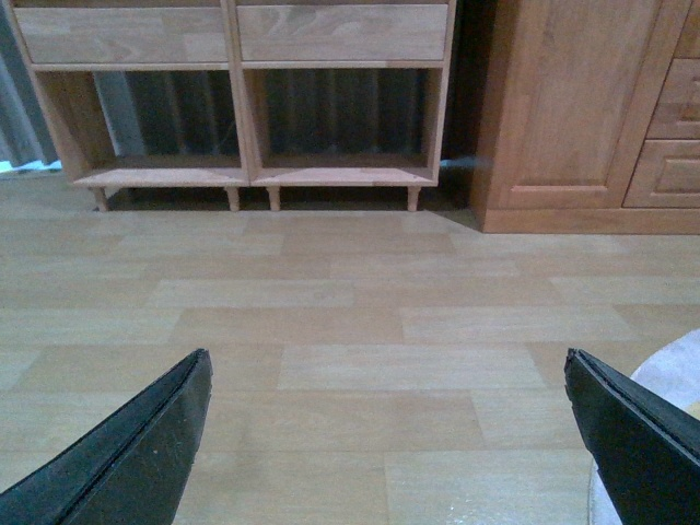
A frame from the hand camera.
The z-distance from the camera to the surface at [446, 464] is 66.6 centimetres.
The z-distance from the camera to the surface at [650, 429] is 7.5 centimetres.
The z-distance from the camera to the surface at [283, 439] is 70.4 centimetres.
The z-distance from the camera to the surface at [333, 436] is 70.9 centimetres.
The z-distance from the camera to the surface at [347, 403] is 77.0 centimetres.
